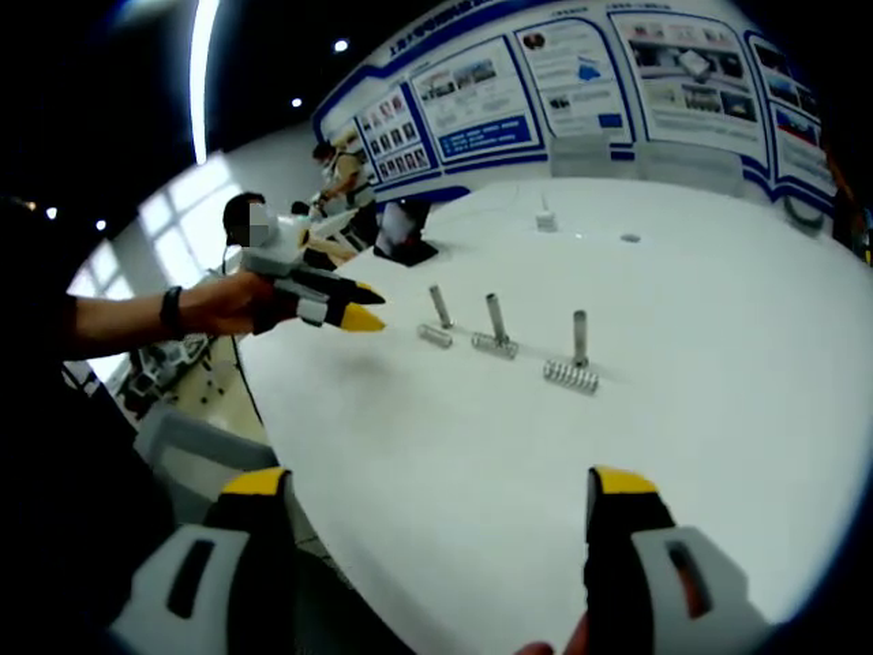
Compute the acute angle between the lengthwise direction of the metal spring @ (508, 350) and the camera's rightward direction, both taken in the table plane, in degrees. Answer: 43
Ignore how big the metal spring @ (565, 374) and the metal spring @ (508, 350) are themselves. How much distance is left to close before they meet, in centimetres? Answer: 4.0
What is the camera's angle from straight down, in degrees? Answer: 57
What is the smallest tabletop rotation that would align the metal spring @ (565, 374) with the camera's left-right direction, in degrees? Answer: 42
